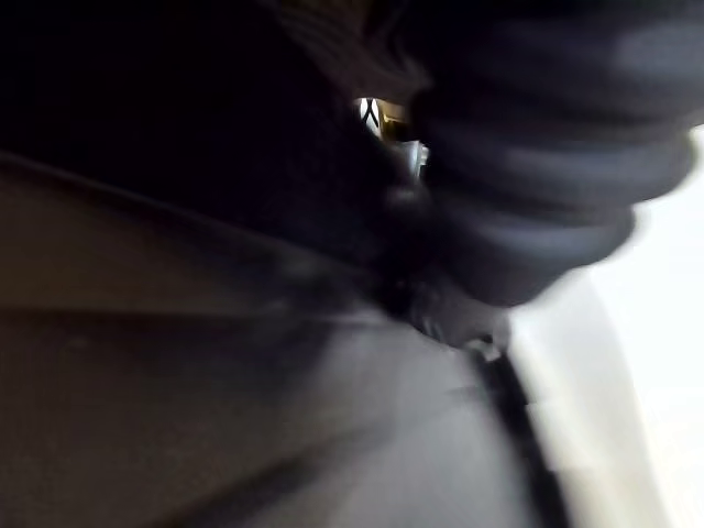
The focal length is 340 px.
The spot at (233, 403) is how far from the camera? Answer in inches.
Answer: Around 3.4 inches
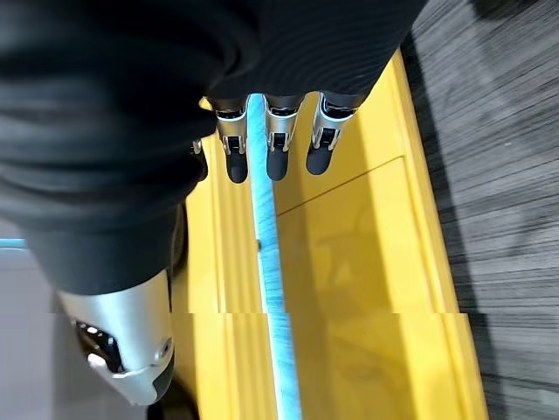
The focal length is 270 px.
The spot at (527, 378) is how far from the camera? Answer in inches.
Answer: Around 14.2 inches
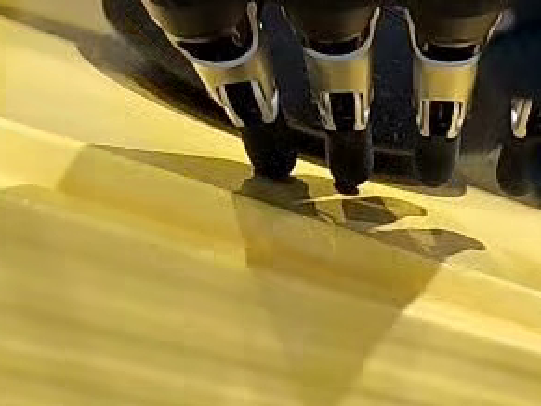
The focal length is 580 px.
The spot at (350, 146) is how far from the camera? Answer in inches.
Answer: Around 7.4 inches
